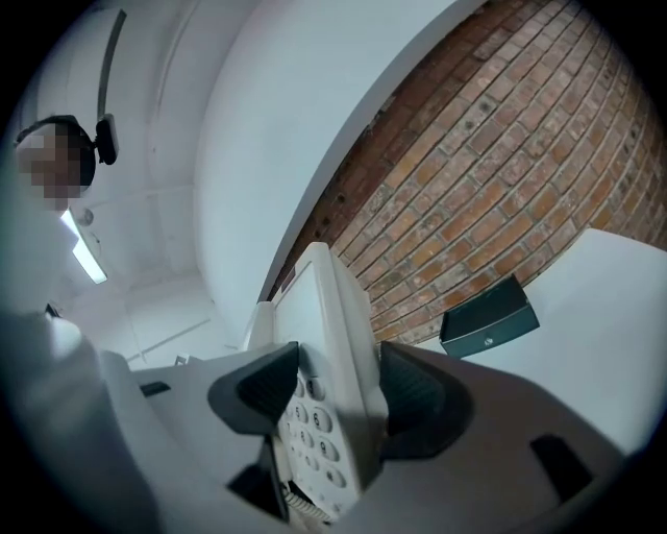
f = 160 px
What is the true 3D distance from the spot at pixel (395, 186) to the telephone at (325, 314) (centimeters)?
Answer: 50.4cm
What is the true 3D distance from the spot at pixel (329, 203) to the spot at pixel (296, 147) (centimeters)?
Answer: 24.5cm
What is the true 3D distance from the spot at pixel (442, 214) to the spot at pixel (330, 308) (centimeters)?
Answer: 47.6cm
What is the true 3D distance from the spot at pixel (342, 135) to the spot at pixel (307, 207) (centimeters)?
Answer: 28.0cm
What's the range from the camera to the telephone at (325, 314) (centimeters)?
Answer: 9.0cm
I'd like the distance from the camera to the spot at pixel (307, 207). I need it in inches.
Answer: 22.6in
